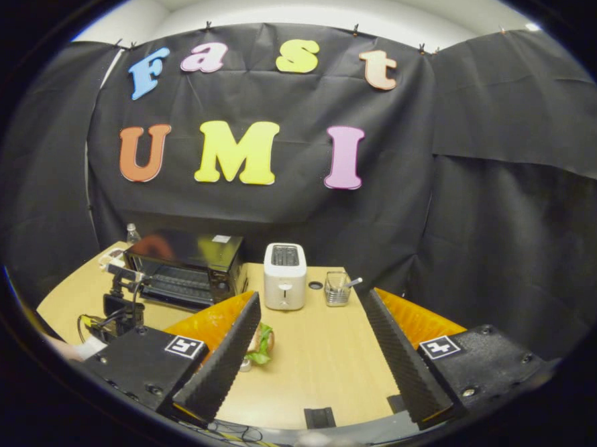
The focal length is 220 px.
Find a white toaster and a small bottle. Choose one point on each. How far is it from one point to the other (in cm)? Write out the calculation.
White toaster: pixel (286, 268), depth ≈ 55.0 cm
Small bottle: pixel (133, 238), depth ≈ 55.6 cm
Difference in the image plane ≈ 55.1 cm
Depth difference = 55.6 - 55.0 = 0.6 cm
Total distance = sqrt(difference in the image plane^2 + depth difference^2) = sqrt(55.1^2 + 0.6^2) = 55.1 cm
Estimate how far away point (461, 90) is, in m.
0.604
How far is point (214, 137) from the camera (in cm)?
79.3
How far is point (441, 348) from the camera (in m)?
0.057
